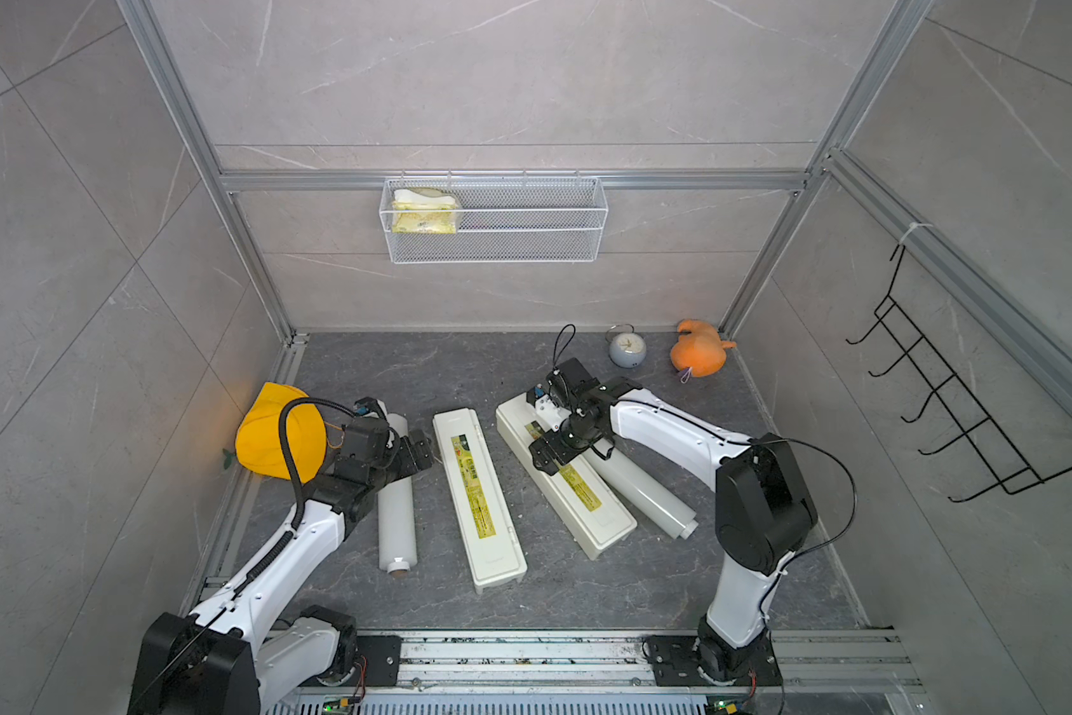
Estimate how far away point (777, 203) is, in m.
0.990
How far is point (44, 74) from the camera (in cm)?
58.3
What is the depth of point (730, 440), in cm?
53.3
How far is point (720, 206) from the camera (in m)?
0.999
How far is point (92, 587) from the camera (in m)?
0.667
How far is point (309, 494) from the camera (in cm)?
58.5
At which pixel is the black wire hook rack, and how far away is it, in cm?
(1012, 475), 58.9 cm
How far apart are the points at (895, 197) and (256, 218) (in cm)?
120.3
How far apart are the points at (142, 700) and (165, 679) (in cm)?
3.1
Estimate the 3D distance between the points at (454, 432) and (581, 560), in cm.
33.9
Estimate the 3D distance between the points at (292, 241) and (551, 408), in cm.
71.1
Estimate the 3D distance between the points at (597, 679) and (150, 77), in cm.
123.0
